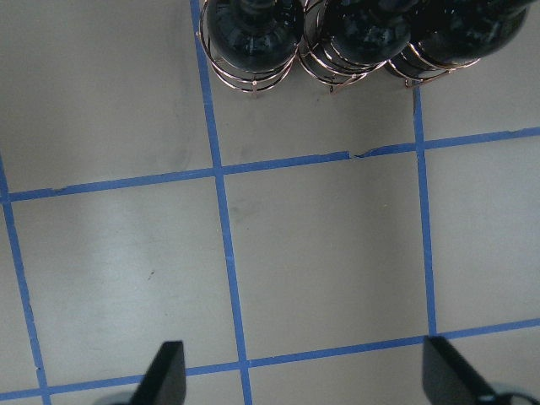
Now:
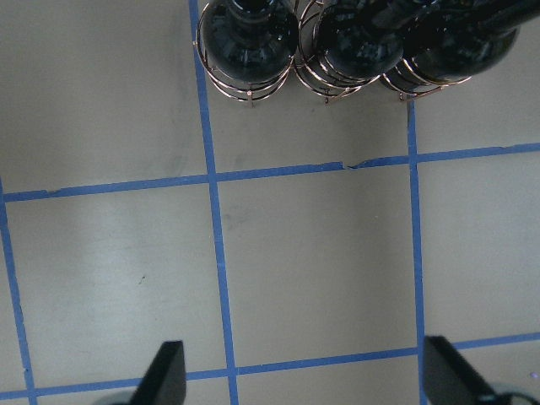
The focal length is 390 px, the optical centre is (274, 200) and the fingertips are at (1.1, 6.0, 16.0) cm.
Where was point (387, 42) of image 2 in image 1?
[395, 25]
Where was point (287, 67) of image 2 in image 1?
[291, 56]
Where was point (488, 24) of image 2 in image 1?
[498, 3]
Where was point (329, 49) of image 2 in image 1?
[335, 35]
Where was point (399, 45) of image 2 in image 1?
[406, 28]
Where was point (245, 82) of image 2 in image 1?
[249, 71]
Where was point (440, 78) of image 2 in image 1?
[447, 61]
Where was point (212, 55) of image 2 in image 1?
[217, 45]
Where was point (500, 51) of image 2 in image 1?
[510, 32]
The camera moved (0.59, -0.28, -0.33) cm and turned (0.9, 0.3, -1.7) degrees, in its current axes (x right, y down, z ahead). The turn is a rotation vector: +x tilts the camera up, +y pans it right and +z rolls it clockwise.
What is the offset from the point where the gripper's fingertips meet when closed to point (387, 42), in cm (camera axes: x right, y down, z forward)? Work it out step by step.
In image 1: (395, 25)
Lens distortion: small
Without the rotation = (395, 25) rotated by (-0.9, -0.3, 1.7) degrees = (397, 36)
Disparity in x = 397 - 387 = 10 px
Pixels from centre = 397 - 274 = 123 px
Depth = (focal length · move right - pixels from centre · move ahead) / disparity = (390 · 0.59 - 123 · (-0.33)) / 10 = (230.1 - (-40.59)) / 10 = 270.69 / 10 = 27.1 cm
Right of the camera = (x - centre x) · depth / focal length = (387 - 274) · 27.1 / 390 = 7.9 cm
Down from the camera = (y - centre y) · depth / focal length = (42 - 200) · 27.1 / 390 = -11.0 cm
Offset = (right, down, depth) - fingertips = (7.9, -11.0, 27.1) - (1.1, 6.0, 16.0) = (6.8, -17.0, 11.1) cm
Between the fingers? no
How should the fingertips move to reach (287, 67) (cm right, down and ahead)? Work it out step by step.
In image 1: (291, 56)
Lens distortion: small
Without the rotation = (291, 56) rotated by (-0.9, -0.3, 1.7) degrees = (293, 63)
Disparity in x = 293 - 287 = 6 px, too small to triangulate
Estimated depth ≈ 29.9 cm
Right of the camera = (x - centre x) · depth / focal length = (287 - 274) · 29.9 / 390 = 1.0 cm
Down from the camera = (y - centre y) · depth / focal length = (67 - 200) · 29.9 / 390 = -10.2 cm
Offset = (right, down, depth) - fingertips = (1.0, -10.2, 29.9) - (1.1, 6.0, 16.0) = (-0.1, -16.2, 13.9) cm
Between the fingers? no
